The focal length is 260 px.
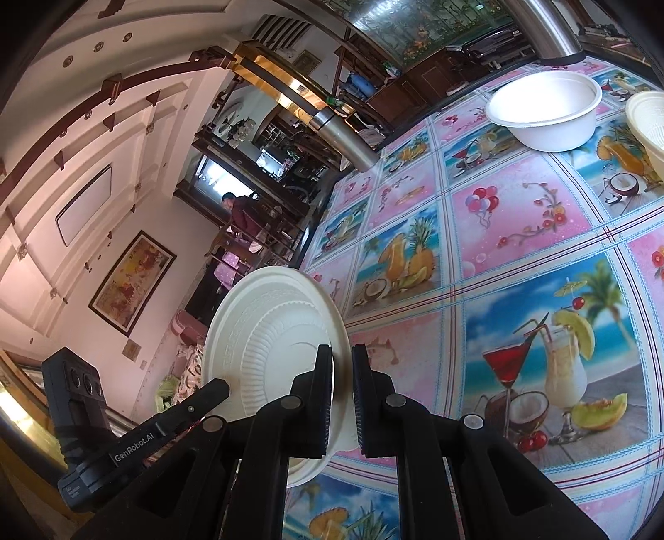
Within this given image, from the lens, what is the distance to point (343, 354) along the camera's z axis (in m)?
0.114

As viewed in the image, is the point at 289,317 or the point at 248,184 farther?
the point at 248,184

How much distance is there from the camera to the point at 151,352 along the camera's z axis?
3393mm

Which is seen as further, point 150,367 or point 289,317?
point 150,367

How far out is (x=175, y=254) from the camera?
420.2 cm

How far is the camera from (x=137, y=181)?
3.046 metres

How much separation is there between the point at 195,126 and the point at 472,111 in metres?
4.374

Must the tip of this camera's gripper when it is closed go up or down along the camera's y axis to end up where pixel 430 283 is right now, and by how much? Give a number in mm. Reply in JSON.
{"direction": "up", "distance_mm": 39}

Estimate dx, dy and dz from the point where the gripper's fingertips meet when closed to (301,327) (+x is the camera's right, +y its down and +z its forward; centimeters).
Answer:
(-2.8, -0.5, 5.7)

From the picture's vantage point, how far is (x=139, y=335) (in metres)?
3.316

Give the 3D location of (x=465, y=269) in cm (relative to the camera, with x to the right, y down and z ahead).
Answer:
(10.5, -1.4, 19.3)

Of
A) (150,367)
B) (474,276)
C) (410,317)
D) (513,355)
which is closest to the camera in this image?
(513,355)

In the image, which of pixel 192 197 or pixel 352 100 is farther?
pixel 192 197

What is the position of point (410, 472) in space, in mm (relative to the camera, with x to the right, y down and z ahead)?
(17, 44, 47)

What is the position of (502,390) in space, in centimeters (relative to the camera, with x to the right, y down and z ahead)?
(9.6, 6.2, 11.9)

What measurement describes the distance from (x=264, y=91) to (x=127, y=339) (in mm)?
4361

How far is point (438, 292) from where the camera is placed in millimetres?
203

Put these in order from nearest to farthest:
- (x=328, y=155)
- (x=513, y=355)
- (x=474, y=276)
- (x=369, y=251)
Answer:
(x=513, y=355)
(x=474, y=276)
(x=369, y=251)
(x=328, y=155)

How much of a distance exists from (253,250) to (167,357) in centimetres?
274.2

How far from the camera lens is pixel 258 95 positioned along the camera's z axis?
177.09 inches

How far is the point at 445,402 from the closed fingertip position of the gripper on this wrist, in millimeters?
80

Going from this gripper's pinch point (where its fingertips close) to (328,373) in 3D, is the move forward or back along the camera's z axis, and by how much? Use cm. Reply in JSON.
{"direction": "back", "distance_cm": 3.2}

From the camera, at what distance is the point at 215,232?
16.117 ft

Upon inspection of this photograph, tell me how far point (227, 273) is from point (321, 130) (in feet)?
11.556

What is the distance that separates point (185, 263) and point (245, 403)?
16.570 ft

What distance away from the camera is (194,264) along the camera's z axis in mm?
4408

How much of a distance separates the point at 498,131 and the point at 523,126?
0.150 metres
